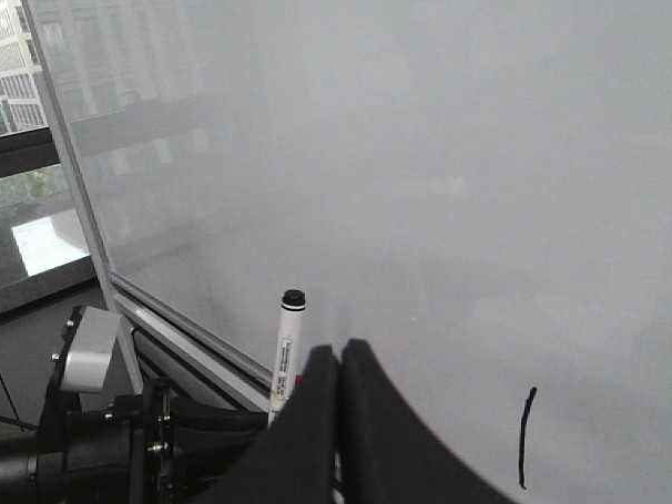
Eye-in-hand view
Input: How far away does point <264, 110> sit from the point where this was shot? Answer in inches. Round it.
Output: 15
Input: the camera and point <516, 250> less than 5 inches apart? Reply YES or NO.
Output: NO
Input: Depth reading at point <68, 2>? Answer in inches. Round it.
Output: 24
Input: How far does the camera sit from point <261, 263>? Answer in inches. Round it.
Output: 18
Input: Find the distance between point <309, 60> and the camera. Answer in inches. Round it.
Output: 13
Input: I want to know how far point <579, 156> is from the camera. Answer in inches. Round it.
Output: 9
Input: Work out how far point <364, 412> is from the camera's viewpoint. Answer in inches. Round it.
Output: 3
